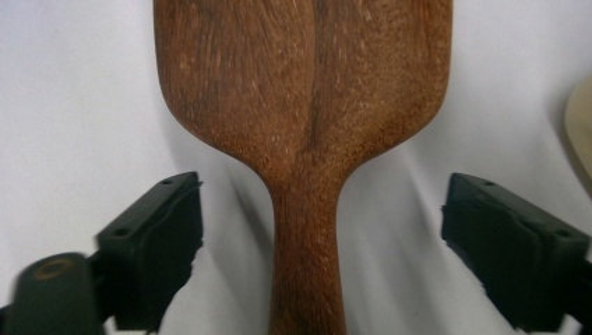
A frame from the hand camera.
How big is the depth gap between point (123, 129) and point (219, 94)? About 3.7 centimeters
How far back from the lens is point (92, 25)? About 11.7 centimeters
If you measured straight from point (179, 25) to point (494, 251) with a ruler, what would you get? About 9.5 centimeters
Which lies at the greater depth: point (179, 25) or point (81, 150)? Point (81, 150)
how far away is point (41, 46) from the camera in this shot About 11.7 centimeters
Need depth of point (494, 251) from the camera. About 7.1 centimeters
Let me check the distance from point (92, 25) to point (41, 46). About 2.1 centimeters
